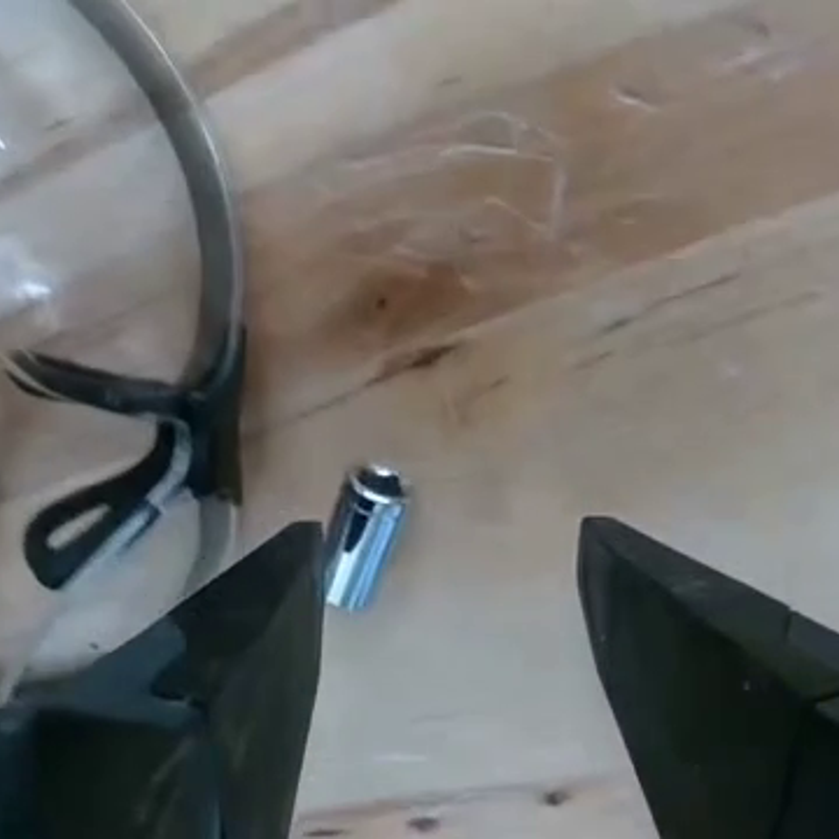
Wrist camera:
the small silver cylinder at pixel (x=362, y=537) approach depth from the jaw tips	0.015 m
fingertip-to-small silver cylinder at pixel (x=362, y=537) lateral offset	Left 0.015 m
